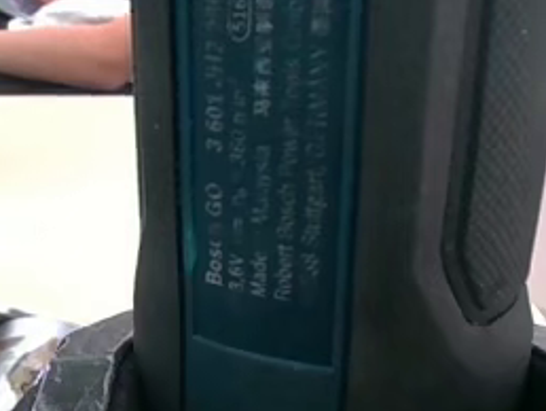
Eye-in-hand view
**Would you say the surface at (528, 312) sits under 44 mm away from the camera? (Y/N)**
N

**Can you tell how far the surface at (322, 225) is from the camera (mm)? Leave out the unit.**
62

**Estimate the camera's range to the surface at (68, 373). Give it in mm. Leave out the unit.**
75

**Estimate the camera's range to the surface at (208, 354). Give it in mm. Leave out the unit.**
68

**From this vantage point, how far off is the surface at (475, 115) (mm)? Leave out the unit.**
61

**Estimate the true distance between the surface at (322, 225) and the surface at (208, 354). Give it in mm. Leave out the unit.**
16

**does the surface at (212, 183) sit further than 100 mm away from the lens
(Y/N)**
N

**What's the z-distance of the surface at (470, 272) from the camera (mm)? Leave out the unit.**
64

